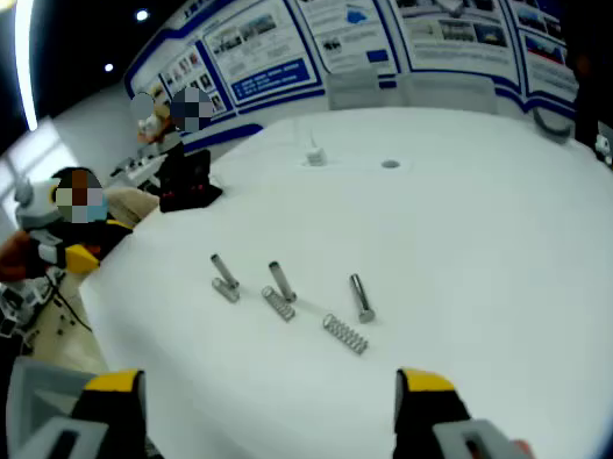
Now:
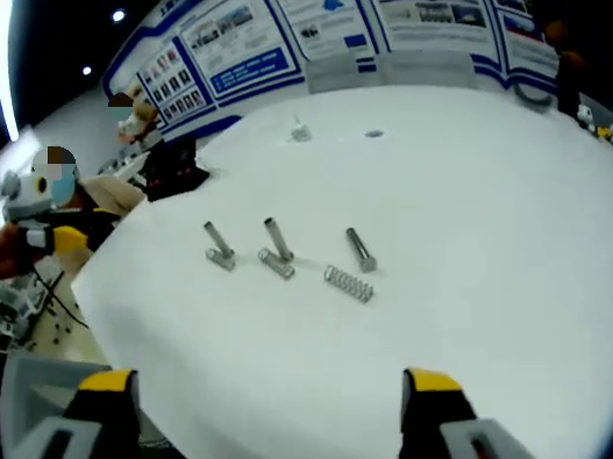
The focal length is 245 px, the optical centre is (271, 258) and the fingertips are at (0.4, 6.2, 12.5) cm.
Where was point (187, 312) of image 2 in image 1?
[191, 340]
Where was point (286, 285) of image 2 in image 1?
[287, 326]
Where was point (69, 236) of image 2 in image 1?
[80, 258]
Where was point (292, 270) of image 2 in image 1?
[293, 312]
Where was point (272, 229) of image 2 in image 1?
[276, 272]
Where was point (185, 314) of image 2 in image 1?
[188, 342]
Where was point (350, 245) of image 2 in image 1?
[352, 292]
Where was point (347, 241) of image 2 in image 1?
[349, 287]
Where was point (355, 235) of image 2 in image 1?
[358, 282]
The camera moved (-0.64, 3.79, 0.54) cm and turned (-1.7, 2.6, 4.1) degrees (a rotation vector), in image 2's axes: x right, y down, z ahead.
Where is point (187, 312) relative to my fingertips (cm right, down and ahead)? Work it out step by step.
Same point in image 1: (191, 340)
Lens distortion: too large to triangulate
Estimated depth ≈ 28.9 cm
Right of the camera ≈ -10.5 cm
Down from the camera ≈ 6.7 cm
Offset = (right, down, depth) − fingertips = (-10.5, 6.7, 28.9) − (0.4, 6.2, 12.5) = (-10.9, 0.5, 16.4) cm
Between the fingers? no
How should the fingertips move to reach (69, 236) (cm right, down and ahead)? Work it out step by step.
Same point in image 1: (80, 258)
Lens distortion: too large to triangulate
Estimated depth ≈ 20.2 cm
Right of the camera ≈ -22.5 cm
Down from the camera ≈ -2.5 cm
Offset = (right, down, depth) − fingertips = (-22.5, -2.5, 20.2) − (0.4, 6.2, 12.5) = (-22.9, -8.7, 7.7) cm
Between the fingers? no
